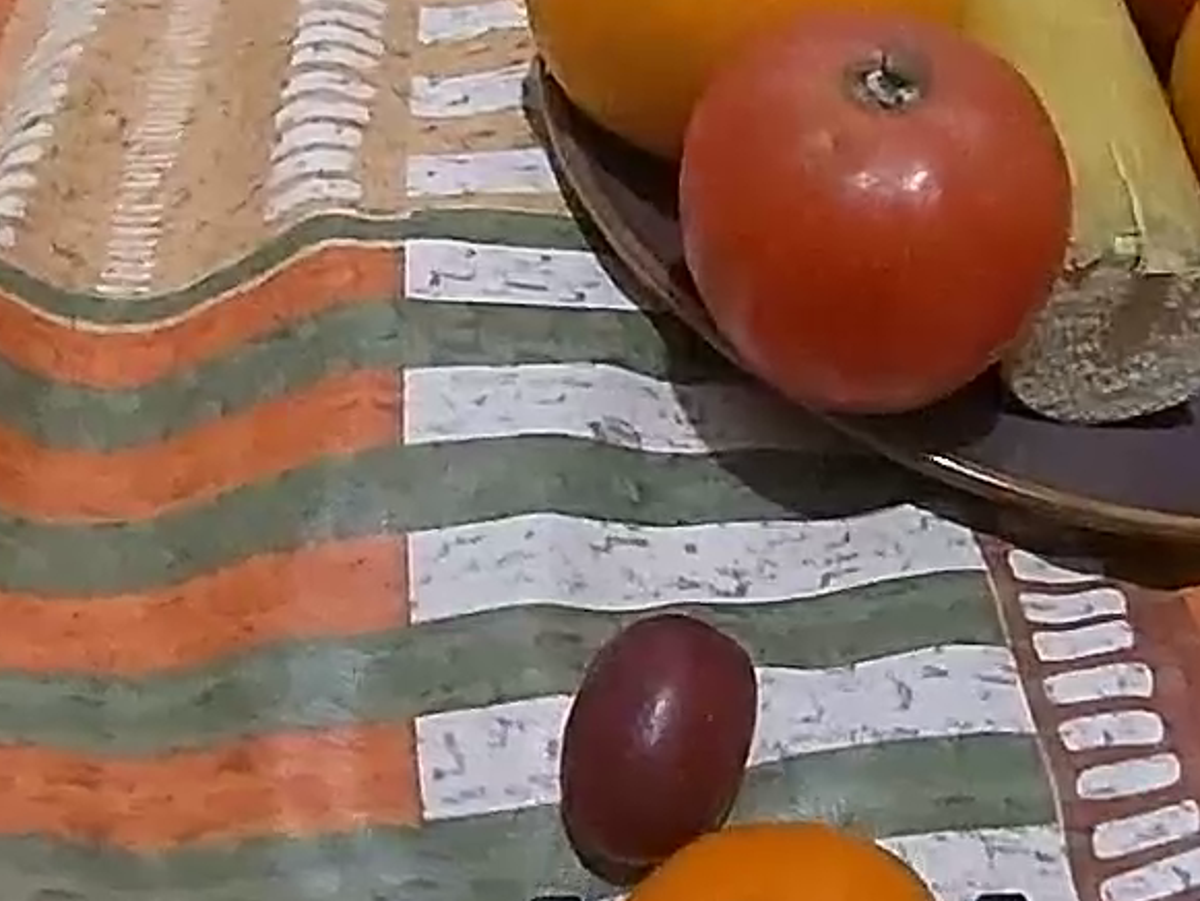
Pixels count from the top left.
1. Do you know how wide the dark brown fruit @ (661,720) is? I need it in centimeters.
Around 1.9 centimeters across.
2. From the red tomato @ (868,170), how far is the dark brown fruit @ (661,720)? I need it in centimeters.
About 6.3 centimeters.
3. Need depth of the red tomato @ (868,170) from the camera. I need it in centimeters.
13.1 centimeters.
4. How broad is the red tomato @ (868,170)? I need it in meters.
My estimate is 0.046 meters.
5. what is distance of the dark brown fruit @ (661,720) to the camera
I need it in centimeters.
Approximately 12.9 centimeters.
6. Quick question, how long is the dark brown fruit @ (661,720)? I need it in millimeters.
29 millimeters.
